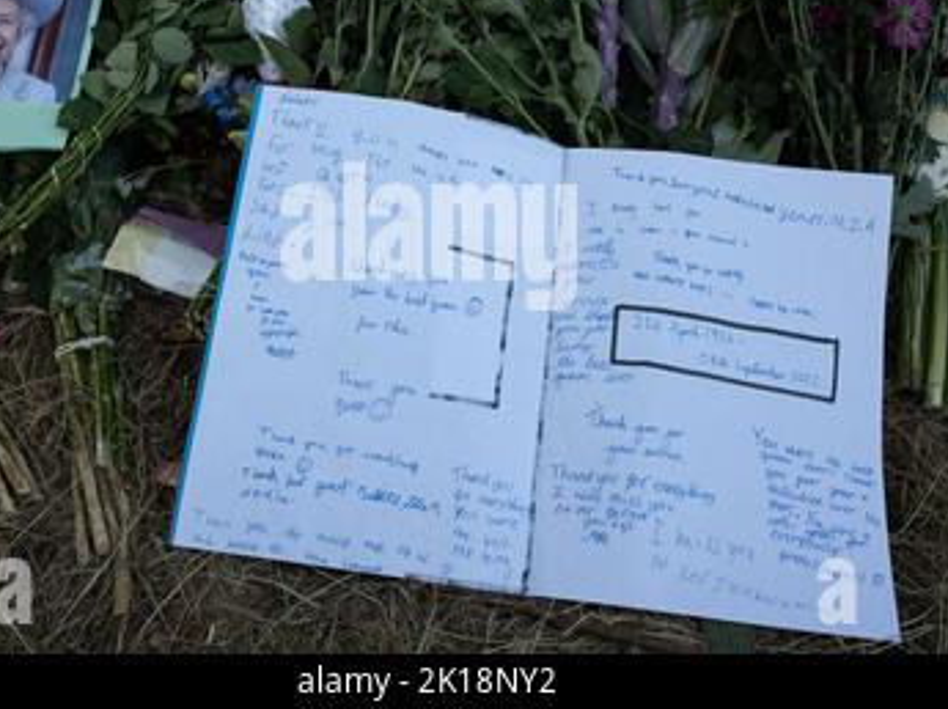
1. Need depth of the open notebook at <548, 369> from the camera. (Unit: inches)
44.8
2. In this picture, how far from the camera is point <866, 419>? (Unit: inches)
44.7
3. what is distance of point <97, 507> to the camera
(Unit: inches)
45.5
